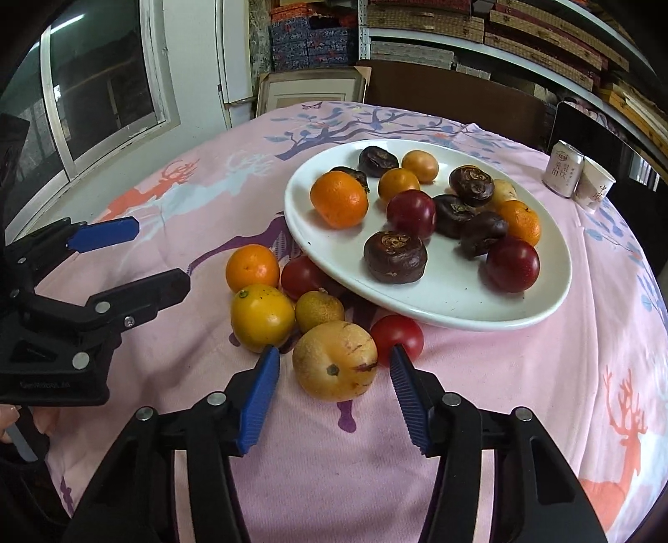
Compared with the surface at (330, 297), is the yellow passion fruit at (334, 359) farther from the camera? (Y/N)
N
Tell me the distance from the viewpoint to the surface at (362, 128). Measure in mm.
390 millimeters
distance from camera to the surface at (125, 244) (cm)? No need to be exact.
20 centimeters
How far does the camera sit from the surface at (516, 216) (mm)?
164 millimeters
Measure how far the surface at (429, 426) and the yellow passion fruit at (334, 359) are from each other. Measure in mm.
54 millimeters
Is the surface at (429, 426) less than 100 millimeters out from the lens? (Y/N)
Y
